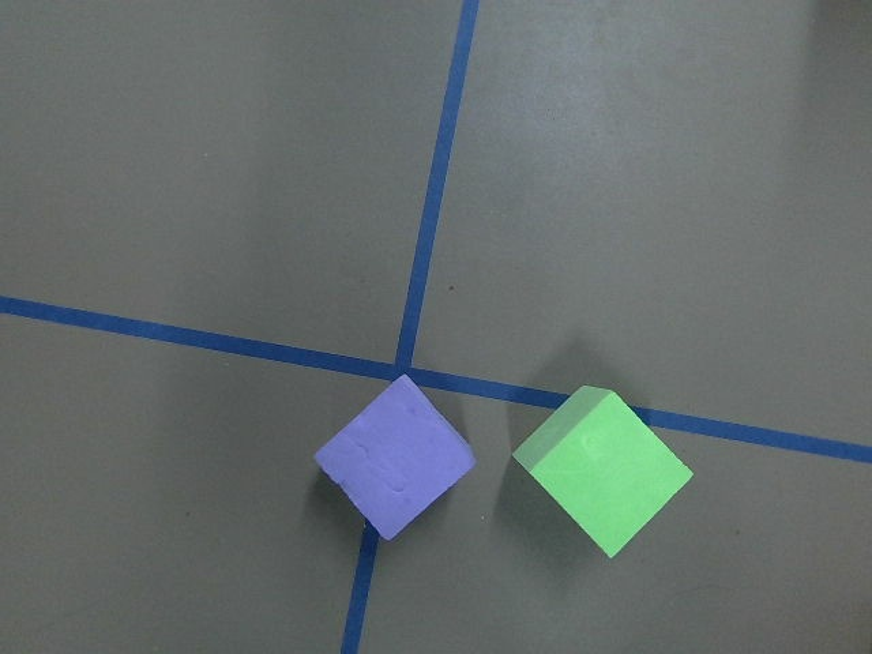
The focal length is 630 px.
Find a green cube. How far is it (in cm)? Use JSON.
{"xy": [606, 469], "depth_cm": 31.8}
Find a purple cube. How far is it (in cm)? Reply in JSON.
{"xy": [398, 455], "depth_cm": 32.0}
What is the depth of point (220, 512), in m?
0.375
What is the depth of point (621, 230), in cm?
38.5
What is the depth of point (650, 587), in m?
0.374
